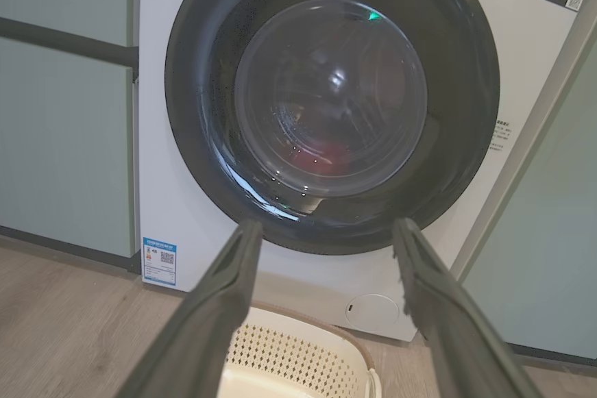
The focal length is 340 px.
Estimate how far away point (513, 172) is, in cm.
56.4
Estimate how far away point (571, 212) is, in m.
0.59
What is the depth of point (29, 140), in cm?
58.2
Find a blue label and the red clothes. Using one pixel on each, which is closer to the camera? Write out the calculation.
Blue label: pixel (160, 261), depth ≈ 68.8 cm
Red clothes: pixel (328, 156), depth ≈ 58.2 cm
Comparison: 58.2 < 68.8
Closer to the camera: red clothes
